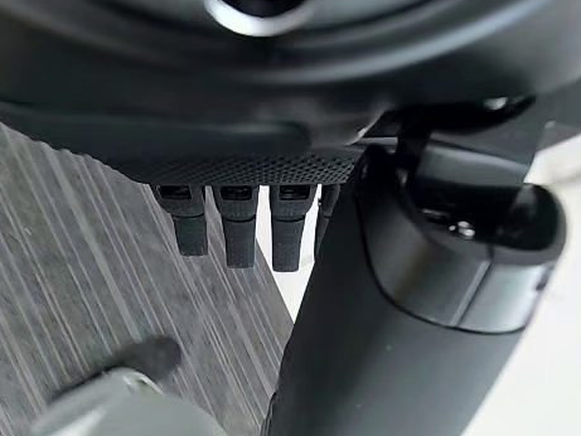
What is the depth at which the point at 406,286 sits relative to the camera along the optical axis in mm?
60

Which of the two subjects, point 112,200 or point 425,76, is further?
point 112,200

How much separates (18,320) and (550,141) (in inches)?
22.98

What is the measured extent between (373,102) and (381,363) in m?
0.043

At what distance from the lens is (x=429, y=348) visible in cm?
6.2

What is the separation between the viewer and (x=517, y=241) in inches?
2.49

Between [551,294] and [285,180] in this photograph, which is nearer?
[285,180]

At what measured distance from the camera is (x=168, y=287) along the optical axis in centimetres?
57.8

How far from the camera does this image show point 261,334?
63.9 cm

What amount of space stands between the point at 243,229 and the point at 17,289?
0.466 m

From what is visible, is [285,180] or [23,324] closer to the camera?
[285,180]

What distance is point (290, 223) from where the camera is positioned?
15.9cm

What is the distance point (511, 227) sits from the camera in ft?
0.219

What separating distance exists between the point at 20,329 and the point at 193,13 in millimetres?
566

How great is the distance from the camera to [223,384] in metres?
0.585

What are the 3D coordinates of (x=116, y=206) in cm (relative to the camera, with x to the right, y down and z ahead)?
(-26.2, -1.8, 56.8)

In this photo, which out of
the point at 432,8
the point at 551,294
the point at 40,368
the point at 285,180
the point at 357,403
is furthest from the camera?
the point at 40,368

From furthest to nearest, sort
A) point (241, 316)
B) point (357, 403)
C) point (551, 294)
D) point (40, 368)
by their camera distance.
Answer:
point (241, 316)
point (40, 368)
point (551, 294)
point (357, 403)

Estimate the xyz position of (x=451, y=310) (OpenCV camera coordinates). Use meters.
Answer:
(0.025, 0.014, 0.059)

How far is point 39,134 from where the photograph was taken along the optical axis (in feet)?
0.199

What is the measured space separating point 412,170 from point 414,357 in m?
0.031

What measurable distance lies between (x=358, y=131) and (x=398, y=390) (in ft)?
0.150

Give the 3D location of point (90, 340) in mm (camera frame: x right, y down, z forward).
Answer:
(-279, 171, 505)
